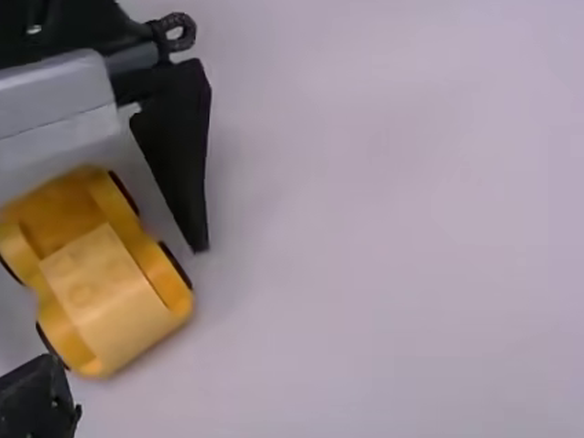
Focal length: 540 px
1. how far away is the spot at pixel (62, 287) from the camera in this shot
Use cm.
22.0 cm
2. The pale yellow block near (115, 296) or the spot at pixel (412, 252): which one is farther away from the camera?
the spot at pixel (412, 252)
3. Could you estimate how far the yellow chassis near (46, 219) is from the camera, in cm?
24.6 cm
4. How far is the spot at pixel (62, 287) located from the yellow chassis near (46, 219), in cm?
4.2 cm
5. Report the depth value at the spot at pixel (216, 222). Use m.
0.275 m
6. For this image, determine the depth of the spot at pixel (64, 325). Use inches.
8.7 in
